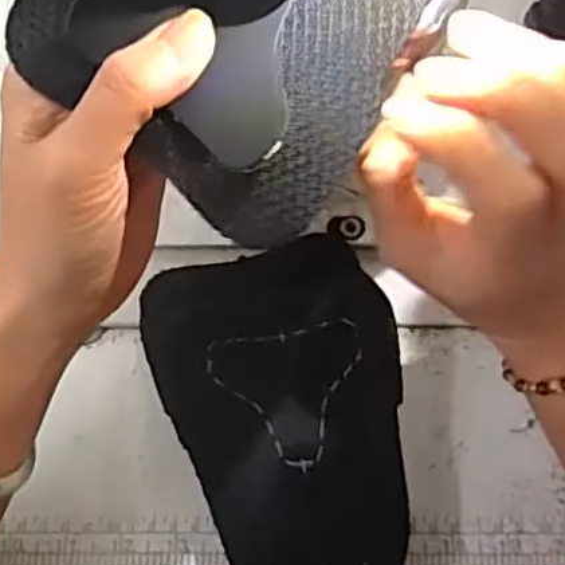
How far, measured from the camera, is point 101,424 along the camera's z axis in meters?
0.383

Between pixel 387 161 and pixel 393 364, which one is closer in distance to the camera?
pixel 387 161

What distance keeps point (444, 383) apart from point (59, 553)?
201 mm

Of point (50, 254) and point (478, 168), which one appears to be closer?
point (478, 168)

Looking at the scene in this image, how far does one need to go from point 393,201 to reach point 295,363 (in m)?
0.127

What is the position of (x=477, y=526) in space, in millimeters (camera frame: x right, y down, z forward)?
(91, 114, 377)

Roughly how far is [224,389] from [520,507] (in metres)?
0.152

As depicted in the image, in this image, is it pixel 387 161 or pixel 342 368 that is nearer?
pixel 387 161

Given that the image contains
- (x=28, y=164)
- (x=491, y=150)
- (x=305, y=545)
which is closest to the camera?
(x=491, y=150)

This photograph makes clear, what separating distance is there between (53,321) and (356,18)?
0.135m

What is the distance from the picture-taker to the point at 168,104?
22.4 centimetres

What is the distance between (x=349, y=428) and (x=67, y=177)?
0.186 meters

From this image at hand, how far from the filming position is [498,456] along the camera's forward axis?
0.385 m

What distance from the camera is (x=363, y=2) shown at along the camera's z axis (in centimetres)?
22.6

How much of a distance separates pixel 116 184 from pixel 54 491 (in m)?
0.200

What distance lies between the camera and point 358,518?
34.7 centimetres

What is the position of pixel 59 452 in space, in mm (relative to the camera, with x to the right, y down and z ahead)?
(-108, 83, 380)

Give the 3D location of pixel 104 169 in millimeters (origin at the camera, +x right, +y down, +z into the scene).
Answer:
(-51, -32, 224)

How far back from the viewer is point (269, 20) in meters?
0.225

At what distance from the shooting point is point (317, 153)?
0.753 ft

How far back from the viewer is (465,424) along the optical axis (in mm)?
388

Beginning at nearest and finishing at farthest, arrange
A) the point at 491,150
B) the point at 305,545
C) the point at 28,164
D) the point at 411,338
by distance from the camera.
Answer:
the point at 491,150 < the point at 28,164 < the point at 305,545 < the point at 411,338

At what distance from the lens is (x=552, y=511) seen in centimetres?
38.1
